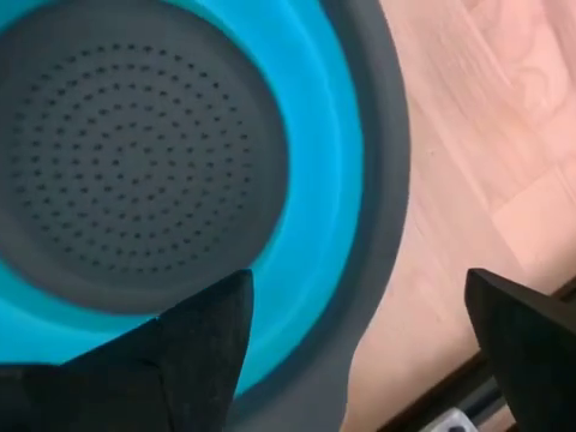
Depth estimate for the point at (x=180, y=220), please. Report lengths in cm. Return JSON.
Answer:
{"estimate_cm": 18.3}
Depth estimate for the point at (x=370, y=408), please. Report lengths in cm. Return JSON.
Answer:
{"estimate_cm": 20.2}
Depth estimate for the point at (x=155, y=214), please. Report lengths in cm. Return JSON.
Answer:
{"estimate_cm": 18.2}
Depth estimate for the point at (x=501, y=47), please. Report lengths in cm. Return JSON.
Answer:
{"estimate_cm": 18.0}
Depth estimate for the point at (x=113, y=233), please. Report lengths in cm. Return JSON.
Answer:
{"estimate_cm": 18.2}
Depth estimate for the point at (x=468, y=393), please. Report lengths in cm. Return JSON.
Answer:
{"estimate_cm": 19.2}
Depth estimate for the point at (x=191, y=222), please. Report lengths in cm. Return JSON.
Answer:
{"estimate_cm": 18.3}
